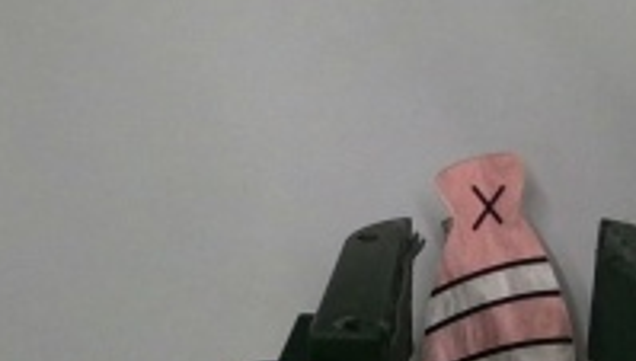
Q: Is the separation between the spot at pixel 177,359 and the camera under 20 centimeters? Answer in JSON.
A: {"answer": true}
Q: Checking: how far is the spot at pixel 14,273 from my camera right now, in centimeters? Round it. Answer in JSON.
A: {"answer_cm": 13}
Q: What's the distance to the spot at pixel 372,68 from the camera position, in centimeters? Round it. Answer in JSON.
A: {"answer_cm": 13}
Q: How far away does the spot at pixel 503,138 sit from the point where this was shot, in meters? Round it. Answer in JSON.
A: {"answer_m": 0.12}
